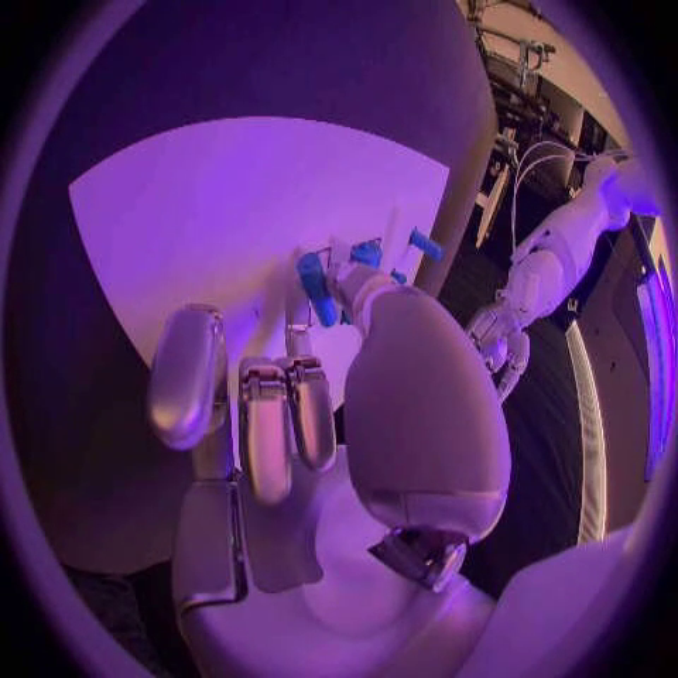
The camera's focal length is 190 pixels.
The spot at (406,175) and the spot at (269,171): which is further from the camera? Return JSON.
Answer:
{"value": "spot at (406,175)"}
Which is closest to the camera between the spot at (401,165) and the spot at (222,195)? Return JSON.
Answer:
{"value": "spot at (222,195)"}
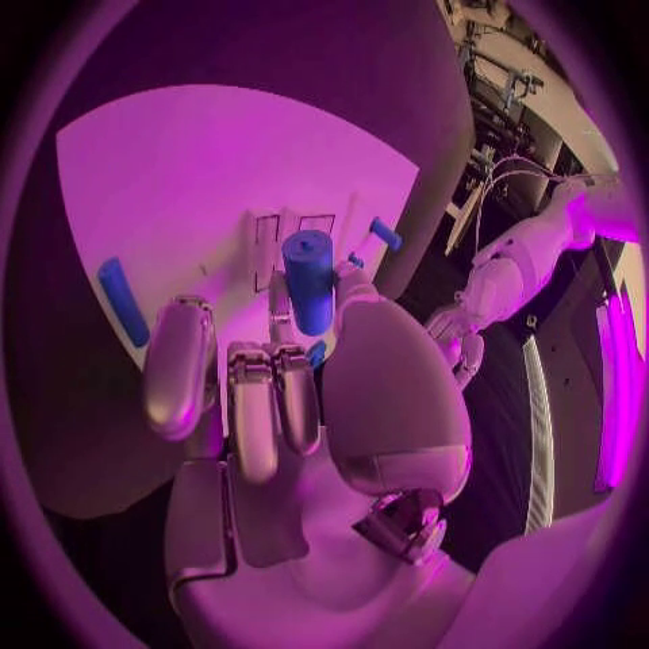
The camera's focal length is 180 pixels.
The spot at (234,173) and the spot at (317,204): which is further from the camera? Return JSON.
Answer:
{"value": "spot at (317,204)"}
Which is closest to the camera between the spot at (449,345) and the spot at (276,203)? Return JSON.
Answer:
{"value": "spot at (276,203)"}
